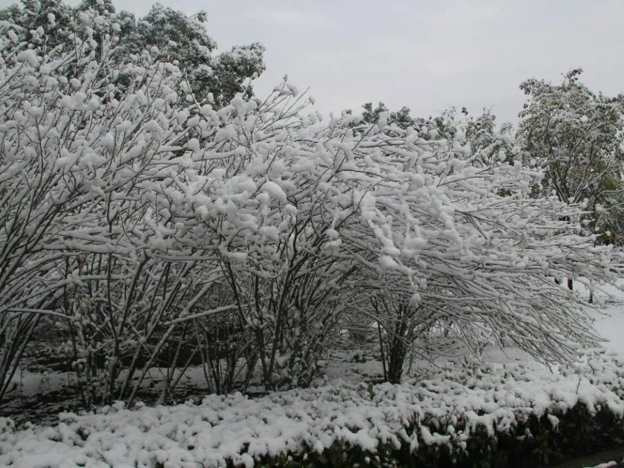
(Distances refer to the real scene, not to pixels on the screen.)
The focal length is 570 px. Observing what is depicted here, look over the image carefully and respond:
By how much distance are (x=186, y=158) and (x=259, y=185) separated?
0.52 meters

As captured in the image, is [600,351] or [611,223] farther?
[611,223]

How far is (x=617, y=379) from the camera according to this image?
5.04 metres

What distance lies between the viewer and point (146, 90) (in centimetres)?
407

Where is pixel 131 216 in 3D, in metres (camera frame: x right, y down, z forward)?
(-1.33, -0.13, 4.21)

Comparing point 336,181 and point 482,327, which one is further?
point 482,327

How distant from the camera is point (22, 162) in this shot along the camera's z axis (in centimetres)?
343

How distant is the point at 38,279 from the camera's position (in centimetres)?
391

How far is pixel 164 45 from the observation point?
1340 cm

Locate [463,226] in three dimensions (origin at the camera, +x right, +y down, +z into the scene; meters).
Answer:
(1.08, -0.05, 4.10)

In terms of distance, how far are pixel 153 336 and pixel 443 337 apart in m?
3.83

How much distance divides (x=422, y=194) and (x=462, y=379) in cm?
216

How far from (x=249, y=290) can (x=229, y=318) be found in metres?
0.75

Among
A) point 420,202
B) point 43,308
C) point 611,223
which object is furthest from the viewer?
point 611,223

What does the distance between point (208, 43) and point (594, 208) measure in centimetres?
1085

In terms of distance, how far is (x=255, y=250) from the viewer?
12.1 feet

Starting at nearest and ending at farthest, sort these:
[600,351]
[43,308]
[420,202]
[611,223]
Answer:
[420,202] → [43,308] → [600,351] → [611,223]

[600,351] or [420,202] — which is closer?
[420,202]

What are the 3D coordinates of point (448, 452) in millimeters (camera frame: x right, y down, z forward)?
(884, 1413, 3715)

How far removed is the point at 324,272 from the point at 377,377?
7.35ft

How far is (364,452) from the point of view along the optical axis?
3.33 metres

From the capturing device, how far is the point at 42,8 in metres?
13.0

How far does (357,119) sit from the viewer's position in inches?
154
